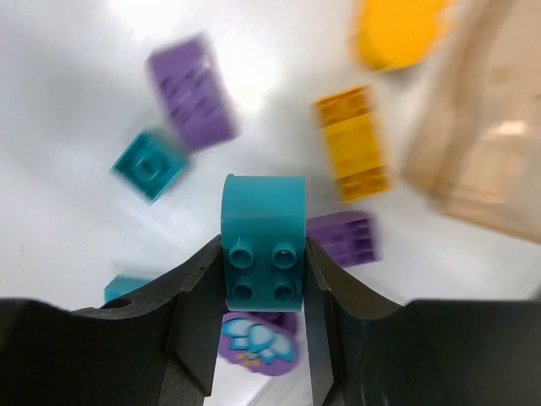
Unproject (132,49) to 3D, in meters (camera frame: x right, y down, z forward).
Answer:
(-0.084, -0.087, 0.189)

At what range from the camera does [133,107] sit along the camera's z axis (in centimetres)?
19.9

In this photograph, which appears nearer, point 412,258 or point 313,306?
point 313,306

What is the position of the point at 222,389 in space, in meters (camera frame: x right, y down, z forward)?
(-0.044, 0.149, 0.260)

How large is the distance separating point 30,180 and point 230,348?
16.9 cm

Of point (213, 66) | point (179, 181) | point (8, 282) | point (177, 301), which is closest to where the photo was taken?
point (177, 301)

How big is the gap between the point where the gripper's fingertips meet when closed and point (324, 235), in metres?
0.06

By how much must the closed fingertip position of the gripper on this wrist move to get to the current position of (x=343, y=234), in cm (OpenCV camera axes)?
(4.5, 0.1, 5.0)

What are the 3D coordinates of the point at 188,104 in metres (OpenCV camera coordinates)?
(-0.049, -0.052, 0.180)

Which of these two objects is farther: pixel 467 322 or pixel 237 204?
pixel 237 204

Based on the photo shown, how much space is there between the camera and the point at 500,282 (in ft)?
0.75

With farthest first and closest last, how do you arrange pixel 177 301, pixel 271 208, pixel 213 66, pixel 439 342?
pixel 213 66, pixel 271 208, pixel 177 301, pixel 439 342

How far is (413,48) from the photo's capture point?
0.16m

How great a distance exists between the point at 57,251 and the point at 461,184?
0.27 metres

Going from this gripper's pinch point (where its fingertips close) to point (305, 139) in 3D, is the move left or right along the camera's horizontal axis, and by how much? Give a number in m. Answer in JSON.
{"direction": "right", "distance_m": 0.023}

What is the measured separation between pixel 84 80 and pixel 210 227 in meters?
0.12

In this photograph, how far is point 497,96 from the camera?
0.634 feet

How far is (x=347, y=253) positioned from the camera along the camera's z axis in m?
0.20

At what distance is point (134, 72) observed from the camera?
0.19m

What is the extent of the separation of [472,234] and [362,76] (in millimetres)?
128

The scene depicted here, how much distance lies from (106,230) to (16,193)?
0.06 meters

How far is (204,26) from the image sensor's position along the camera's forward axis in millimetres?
186

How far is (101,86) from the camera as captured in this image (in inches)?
7.70

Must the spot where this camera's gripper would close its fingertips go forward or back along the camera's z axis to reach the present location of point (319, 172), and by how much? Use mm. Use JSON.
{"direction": "forward", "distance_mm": 60}

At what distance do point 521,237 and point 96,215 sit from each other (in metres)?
0.28

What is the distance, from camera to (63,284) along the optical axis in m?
0.23

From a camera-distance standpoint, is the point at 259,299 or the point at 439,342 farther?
the point at 259,299
